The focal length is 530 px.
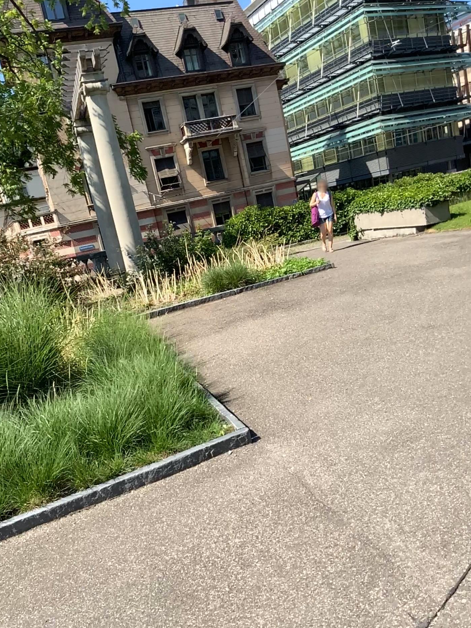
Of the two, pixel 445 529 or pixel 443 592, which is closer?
pixel 443 592

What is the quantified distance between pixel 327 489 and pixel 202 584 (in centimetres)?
77

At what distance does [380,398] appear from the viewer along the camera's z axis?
349 cm

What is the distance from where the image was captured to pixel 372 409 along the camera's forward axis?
3.37 meters

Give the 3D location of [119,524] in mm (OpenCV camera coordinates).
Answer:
(-596, 1081, 2739)

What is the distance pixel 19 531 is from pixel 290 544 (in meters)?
1.54

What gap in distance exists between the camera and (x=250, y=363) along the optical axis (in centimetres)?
473

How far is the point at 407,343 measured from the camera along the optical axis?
4428 mm

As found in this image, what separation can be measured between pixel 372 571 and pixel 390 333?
305cm

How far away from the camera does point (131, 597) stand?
218 cm

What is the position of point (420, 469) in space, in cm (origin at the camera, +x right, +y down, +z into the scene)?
(89, 75, 256)

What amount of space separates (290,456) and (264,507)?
485 mm

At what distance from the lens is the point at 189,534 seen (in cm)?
251

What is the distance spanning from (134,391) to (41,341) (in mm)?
1570

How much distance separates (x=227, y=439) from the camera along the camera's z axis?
10.9 ft

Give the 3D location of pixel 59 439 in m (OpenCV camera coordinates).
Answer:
(-1.07, 0.76, 3.24)

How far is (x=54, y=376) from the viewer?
4.36m

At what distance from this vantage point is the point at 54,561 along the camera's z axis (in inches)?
101

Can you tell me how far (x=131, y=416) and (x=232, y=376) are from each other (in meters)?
1.26
